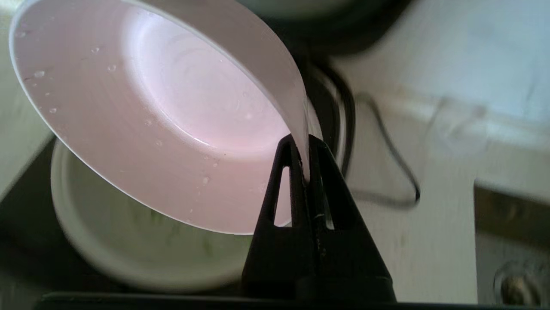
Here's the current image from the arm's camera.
### Tell me: pixel (x=432, y=47) or the pale pink bowl at (x=163, y=121), which is nearer the camera?
pale pink bowl at (x=163, y=121)

### Pixel (x=431, y=216) is how far from the camera? Report lengths in centimeters. Number only.
43.5

### Compare pixel (x=108, y=65) with pixel (x=379, y=143): which one is closer to the camera?
pixel (x=108, y=65)

### Give me the direct distance from pixel (x=427, y=57) to the pale pink bowl at (x=163, y=121). Report lengths in centimeters. Number only.
34.1

